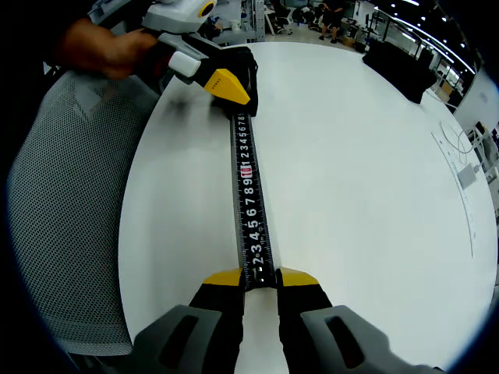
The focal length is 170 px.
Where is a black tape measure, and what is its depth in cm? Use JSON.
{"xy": [253, 243], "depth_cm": 12.1}
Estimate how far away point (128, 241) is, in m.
0.138
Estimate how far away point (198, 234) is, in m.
0.141
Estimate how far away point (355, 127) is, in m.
0.188
